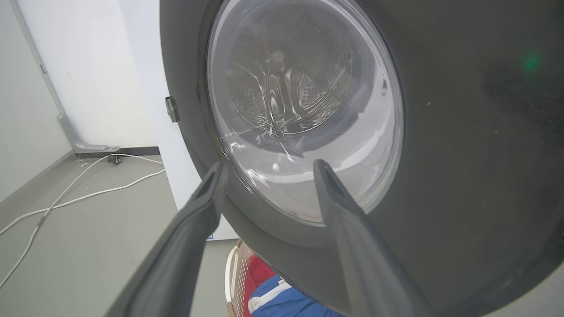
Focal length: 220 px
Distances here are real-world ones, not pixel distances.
* **the spot at pixel (59, 154) to the spot at pixel (101, 239) dist:** 57.3 cm
* **the spot at pixel (140, 149) to the spot at pixel (148, 69) dist:** 86.4 cm
* **the spot at pixel (103, 230) to the spot at pixel (54, 127) dist:** 59.3 cm
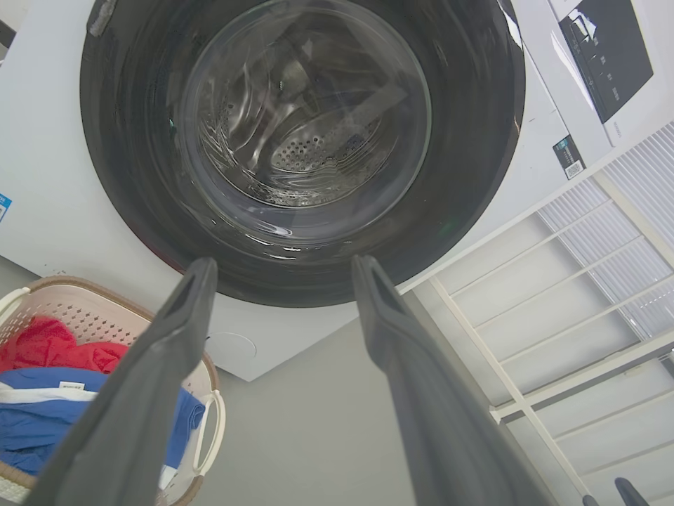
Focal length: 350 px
* **the spot at pixel (277, 388) to the spot at pixel (642, 403) dist:** 175.1 cm
* **the spot at pixel (650, 292) to the spot at pixel (282, 328) dist:** 178.4 cm
* **the spot at pixel (104, 72) to the spot at pixel (548, 360) dist:** 211.2 cm
